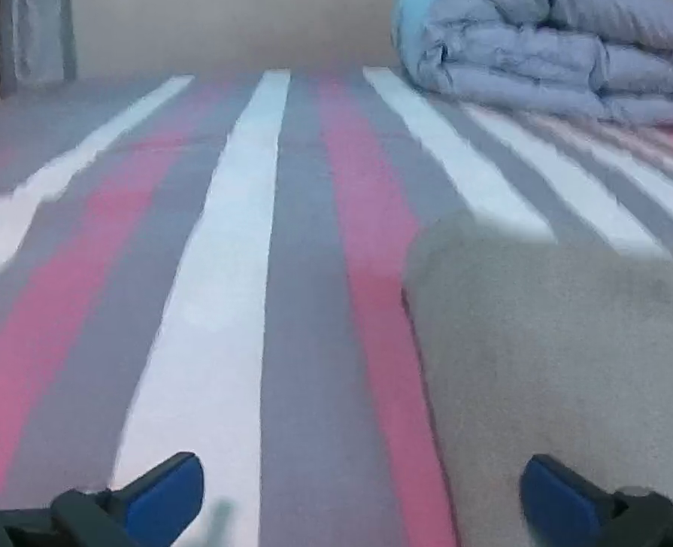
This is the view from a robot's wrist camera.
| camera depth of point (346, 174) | 48 centimeters |
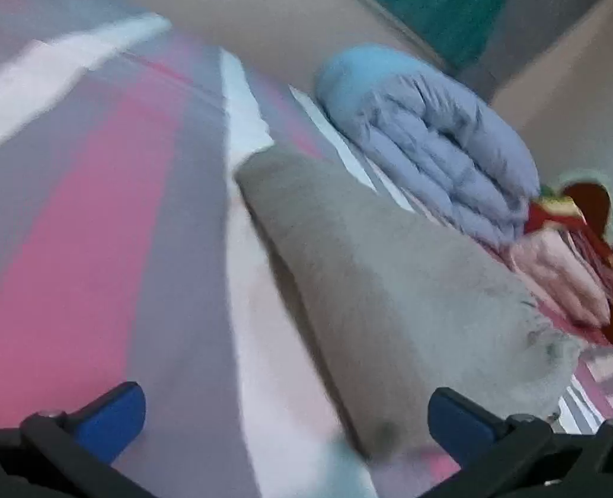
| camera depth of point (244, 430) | 13 centimeters |
